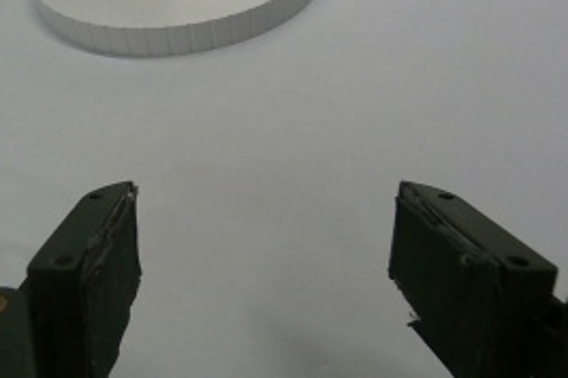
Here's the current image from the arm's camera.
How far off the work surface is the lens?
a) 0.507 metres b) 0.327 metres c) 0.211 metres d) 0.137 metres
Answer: d) 0.137 metres
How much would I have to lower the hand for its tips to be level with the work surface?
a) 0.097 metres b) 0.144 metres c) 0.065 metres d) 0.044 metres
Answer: d) 0.044 metres
